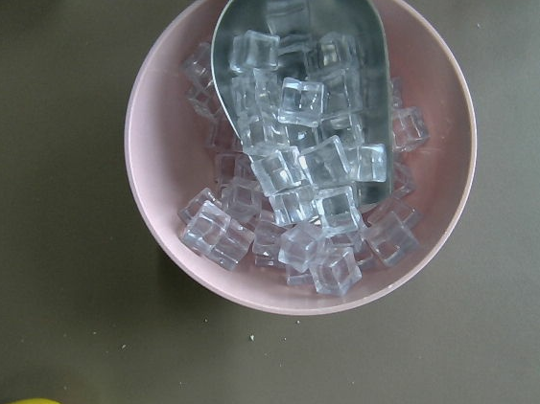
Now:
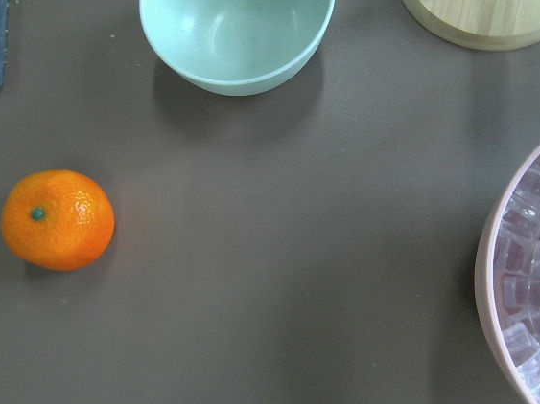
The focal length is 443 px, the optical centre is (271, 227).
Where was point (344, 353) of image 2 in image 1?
[84, 230]
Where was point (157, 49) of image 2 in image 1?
out of view
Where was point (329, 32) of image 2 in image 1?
out of view
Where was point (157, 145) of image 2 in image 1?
out of view
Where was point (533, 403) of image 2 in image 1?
[158, 236]
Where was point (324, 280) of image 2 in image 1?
[67, 165]
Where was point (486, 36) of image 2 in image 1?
out of view
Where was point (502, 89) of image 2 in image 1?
out of view
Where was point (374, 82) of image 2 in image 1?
out of view
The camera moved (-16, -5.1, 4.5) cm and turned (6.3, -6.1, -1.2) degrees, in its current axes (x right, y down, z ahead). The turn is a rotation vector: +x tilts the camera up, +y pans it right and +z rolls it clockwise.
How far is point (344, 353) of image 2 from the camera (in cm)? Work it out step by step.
Match in image 1: (84, 230)
Lens distortion: small
With the camera's turn undone = (84, 230) rotated by (-6.3, 6.1, 1.2) degrees = (136, 275)
Parallax in x = 136 − 344 = -208 px
Pixels from centre = 136 − 271 = -135 px
Depth = (focal length × move right − pixels from centre × move ahead) ÷ parallax = (443 × (-16) − (-135) × 4.5) ÷ (-208) = (-7088 − (-607.5)) ÷ (-208) = -6480.5 ÷ (-208) = 31.2 cm
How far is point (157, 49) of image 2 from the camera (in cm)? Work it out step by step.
Match in image 1: out of view, so can't triangulate
Depth ≈ 30.0 cm
